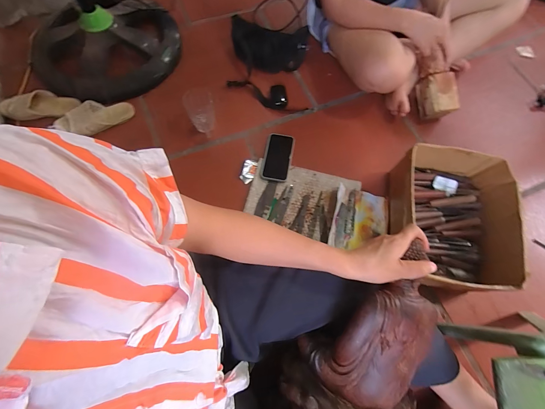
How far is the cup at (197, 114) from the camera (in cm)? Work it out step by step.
Endpoints: (196, 88), (207, 136)
Physical size ≈ 14.4 cm
Size in the image = √((207 − 196)² + (136 − 88)²) = 49 px
Focal length ≈ 260 px
Depth = focal length × physical size / size in the image = 260 × 14.4 / 49 = 76.4 cm
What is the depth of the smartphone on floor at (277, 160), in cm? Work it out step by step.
Endpoints: (282, 134), (272, 181)
Physical size ≈ 14.2 cm
Size in the image = √((282 − 272)² + (181 − 134)²) = 48 px
Depth = focal length × physical size / size in the image = 260 × 14.2 / 48 = 76.9 cm
